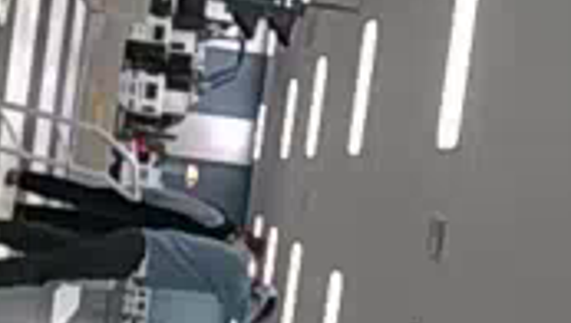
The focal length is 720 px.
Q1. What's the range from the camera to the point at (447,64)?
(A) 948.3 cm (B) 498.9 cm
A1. B

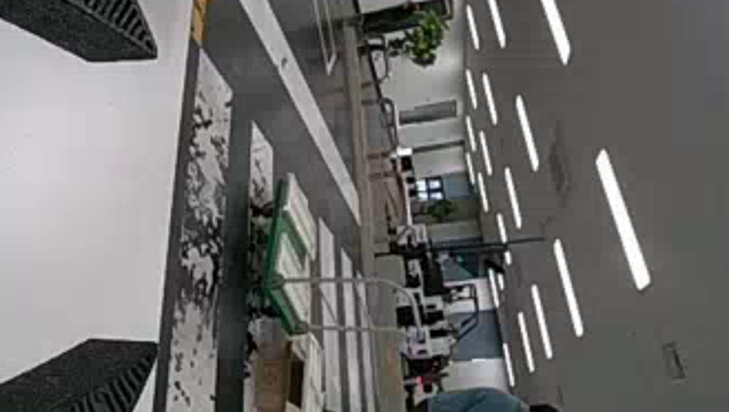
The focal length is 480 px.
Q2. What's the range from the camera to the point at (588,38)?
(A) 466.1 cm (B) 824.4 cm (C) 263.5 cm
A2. A

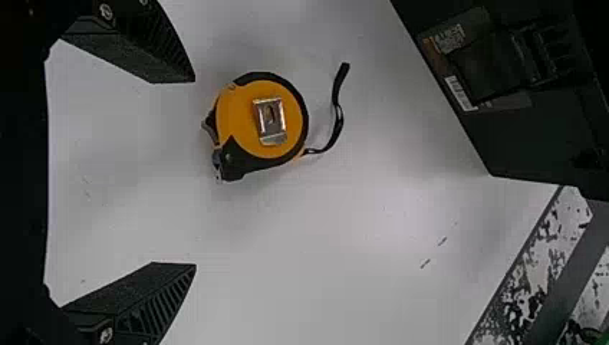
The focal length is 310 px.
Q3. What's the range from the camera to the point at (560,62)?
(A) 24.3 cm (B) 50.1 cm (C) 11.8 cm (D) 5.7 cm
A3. A

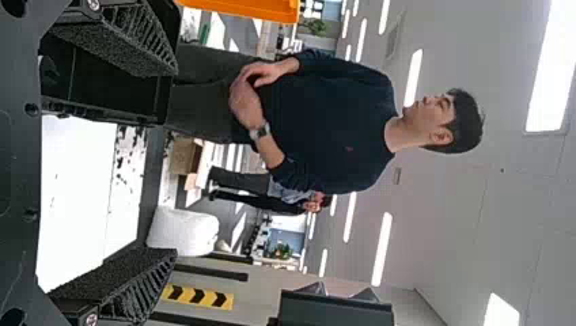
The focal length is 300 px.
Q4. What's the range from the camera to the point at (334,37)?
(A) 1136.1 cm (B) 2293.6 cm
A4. A

